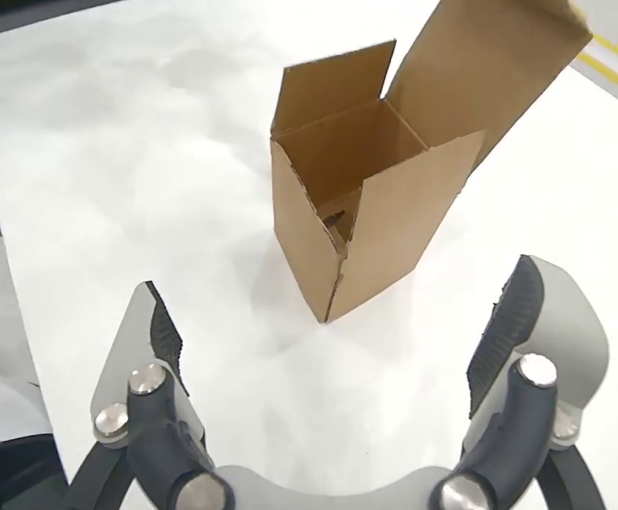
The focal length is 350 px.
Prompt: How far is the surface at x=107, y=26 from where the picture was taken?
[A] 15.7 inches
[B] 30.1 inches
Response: A

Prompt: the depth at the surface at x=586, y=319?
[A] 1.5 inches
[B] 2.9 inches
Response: B

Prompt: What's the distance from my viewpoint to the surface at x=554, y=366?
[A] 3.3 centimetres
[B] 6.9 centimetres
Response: B

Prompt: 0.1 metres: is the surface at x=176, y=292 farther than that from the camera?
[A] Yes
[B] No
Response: A

